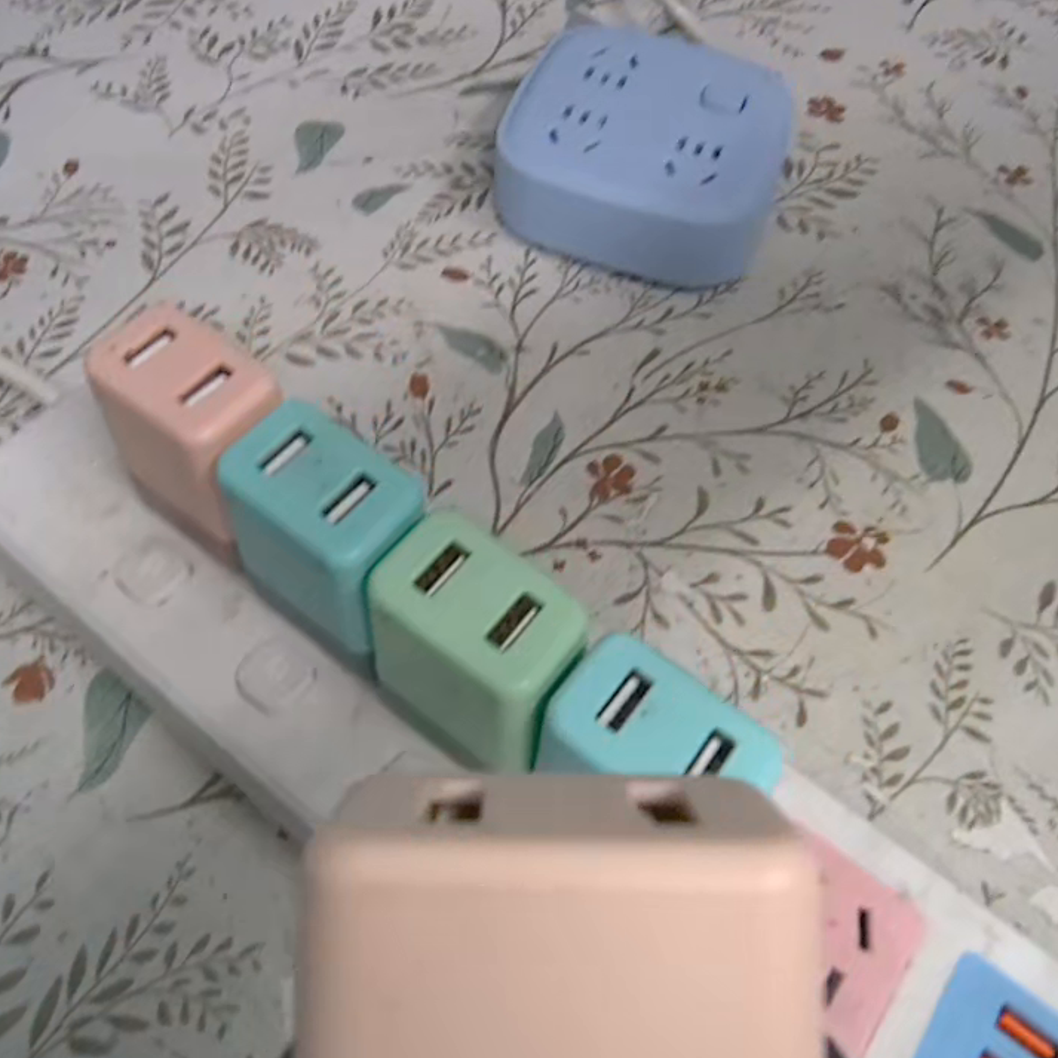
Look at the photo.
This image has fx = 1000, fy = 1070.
Dragging the mouse pointer from the blue square socket block @ <647, 143> to the pink socket in this image, which way would it move, left or right?
right

If only the left half of the picture were kept, would the pink socket be cropped out?
yes

Suppose the blue square socket block @ <647, 143> were placed in the pink plug's spot. Would it appear smaller in the camera image than it does now?
no

